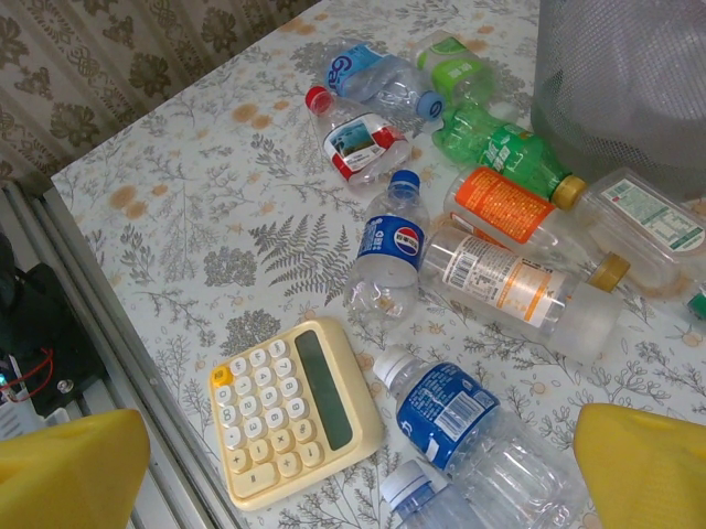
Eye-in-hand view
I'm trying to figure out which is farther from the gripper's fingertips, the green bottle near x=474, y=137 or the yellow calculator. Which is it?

The green bottle.

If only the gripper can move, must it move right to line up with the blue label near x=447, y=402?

Yep.

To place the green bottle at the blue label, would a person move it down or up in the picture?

Down.

